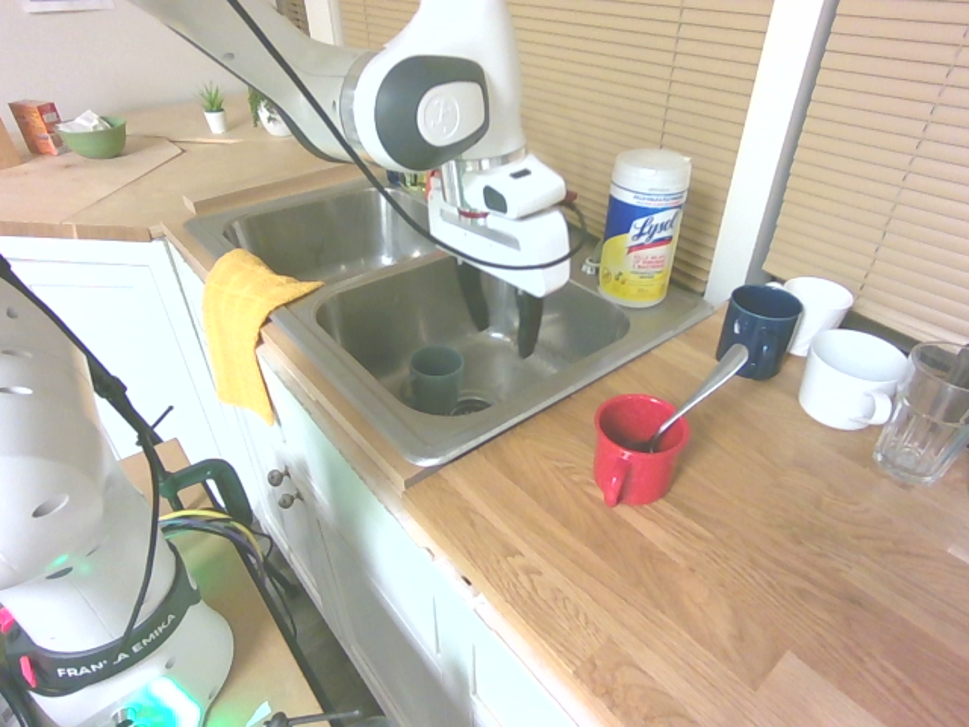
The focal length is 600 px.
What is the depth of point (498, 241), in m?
0.583
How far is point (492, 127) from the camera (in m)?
0.522
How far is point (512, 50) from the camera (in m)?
0.506
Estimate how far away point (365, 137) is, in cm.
46.5
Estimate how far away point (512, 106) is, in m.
0.527
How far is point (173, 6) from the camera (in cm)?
37.9
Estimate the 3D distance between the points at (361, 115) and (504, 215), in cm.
15.2
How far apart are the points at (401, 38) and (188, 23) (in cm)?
14.9
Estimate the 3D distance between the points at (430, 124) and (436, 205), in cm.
19.9
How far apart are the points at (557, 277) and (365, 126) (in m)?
0.214
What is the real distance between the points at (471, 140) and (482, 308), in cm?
24.6
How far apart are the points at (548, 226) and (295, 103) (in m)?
0.239
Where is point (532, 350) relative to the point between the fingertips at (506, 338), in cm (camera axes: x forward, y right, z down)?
-3.7, 2.7, 1.5
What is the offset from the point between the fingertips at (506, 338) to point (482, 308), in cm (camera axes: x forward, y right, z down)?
1.4, -2.8, -3.6
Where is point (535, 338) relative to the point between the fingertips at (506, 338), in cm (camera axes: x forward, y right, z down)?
-4.5, 2.9, 0.2
